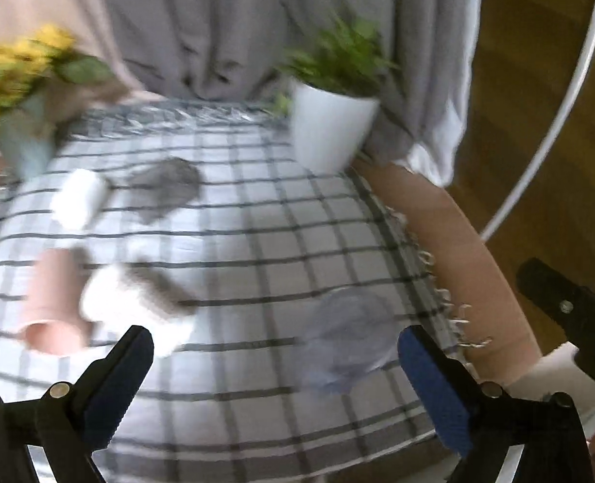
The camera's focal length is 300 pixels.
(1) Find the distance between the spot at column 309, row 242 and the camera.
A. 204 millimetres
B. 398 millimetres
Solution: B
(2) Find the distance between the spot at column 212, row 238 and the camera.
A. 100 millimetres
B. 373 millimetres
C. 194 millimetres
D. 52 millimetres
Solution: B
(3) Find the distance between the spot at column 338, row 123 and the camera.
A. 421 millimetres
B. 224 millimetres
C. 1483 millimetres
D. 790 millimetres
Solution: A
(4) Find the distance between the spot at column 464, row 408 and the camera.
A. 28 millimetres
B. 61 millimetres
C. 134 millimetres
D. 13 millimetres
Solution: B
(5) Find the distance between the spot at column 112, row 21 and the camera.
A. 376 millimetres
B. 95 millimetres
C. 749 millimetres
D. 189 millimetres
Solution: A
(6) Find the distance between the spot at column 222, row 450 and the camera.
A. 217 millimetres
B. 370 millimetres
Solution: A
